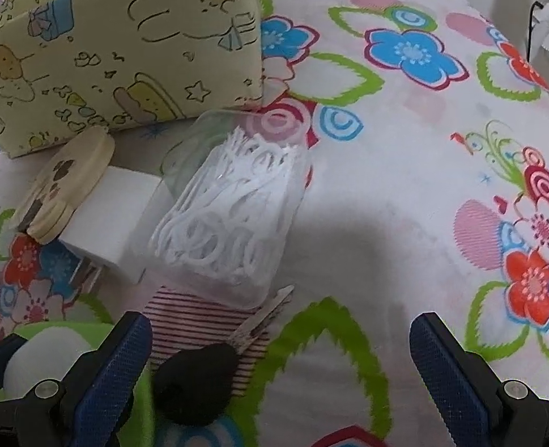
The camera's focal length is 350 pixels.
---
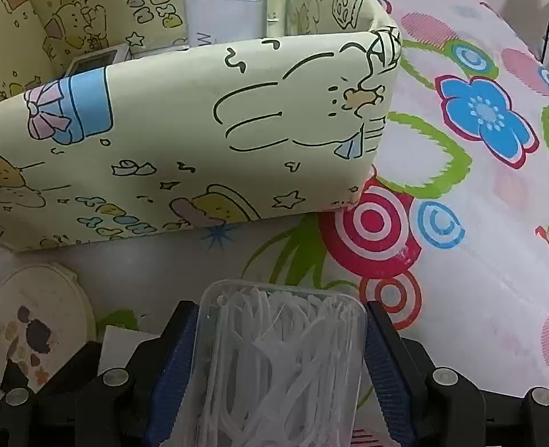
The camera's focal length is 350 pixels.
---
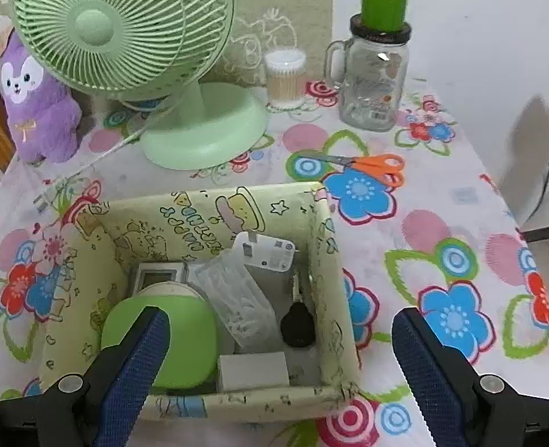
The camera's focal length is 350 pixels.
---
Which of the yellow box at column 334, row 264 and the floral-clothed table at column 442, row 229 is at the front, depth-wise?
yellow box
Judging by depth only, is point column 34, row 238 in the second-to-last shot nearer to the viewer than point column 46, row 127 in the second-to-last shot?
no
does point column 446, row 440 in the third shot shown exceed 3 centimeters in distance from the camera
yes
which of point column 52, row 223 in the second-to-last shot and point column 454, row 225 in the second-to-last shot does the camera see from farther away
point column 454, row 225 in the second-to-last shot
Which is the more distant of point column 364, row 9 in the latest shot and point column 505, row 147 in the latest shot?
point column 505, row 147 in the latest shot
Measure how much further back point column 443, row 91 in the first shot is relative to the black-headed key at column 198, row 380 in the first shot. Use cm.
7.9
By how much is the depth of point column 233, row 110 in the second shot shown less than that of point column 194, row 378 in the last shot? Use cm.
13.0
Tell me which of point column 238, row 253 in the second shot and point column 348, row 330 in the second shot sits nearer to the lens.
point column 348, row 330 in the second shot
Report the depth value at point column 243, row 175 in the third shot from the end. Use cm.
15.7
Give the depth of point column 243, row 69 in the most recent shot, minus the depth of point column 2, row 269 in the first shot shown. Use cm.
33.7
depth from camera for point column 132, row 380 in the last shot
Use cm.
8.4
